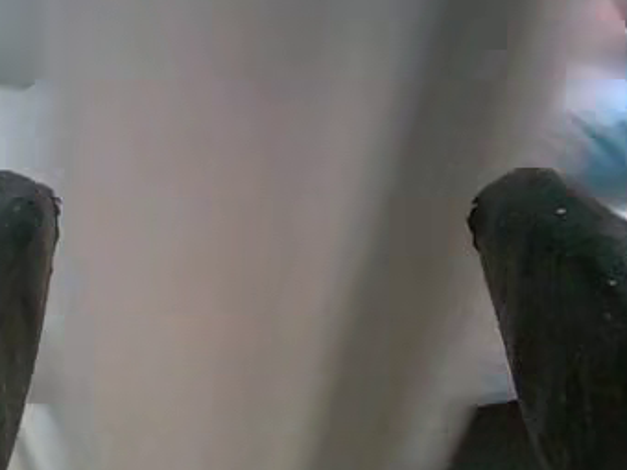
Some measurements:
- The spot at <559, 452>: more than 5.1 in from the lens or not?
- No
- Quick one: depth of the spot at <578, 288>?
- ~3.1 in
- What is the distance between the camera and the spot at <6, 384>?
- ~3.1 in
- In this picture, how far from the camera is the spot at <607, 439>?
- ~3.0 in
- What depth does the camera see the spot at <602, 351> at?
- ~3.0 in
